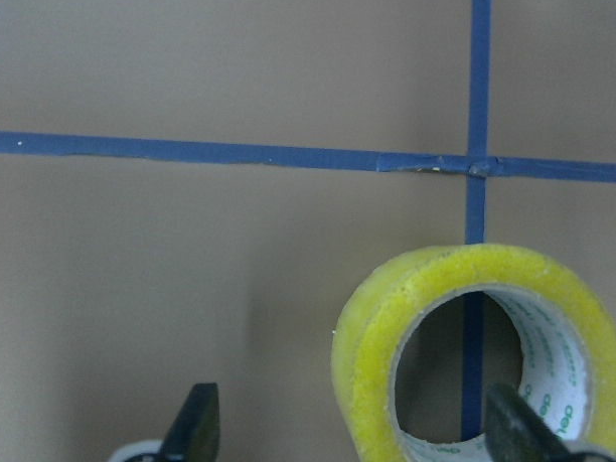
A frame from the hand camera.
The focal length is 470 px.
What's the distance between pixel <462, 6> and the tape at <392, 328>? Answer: 16.7cm
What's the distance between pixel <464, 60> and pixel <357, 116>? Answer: 6.2cm
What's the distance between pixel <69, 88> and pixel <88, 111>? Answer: 1.3cm
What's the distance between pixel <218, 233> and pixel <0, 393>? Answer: 11.9cm
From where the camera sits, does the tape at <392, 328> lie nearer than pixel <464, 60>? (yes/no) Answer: Yes
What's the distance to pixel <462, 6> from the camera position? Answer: 23.4cm
